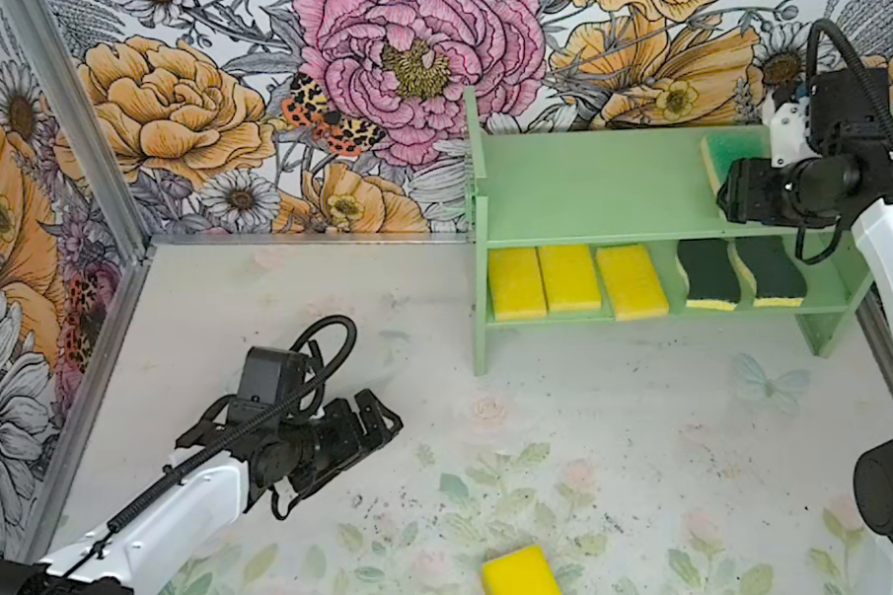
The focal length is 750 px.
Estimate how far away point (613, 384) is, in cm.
106.3
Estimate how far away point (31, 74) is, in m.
0.994
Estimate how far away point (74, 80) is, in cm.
104.7
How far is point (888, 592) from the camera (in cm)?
58.7
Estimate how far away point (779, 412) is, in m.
1.035
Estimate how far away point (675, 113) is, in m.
1.119
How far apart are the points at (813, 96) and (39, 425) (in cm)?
100.8
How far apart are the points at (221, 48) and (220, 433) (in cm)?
60.5
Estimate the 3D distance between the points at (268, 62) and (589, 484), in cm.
71.9
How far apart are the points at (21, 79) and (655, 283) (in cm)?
87.0
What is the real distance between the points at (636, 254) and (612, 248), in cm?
3.5
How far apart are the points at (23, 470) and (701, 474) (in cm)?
87.8
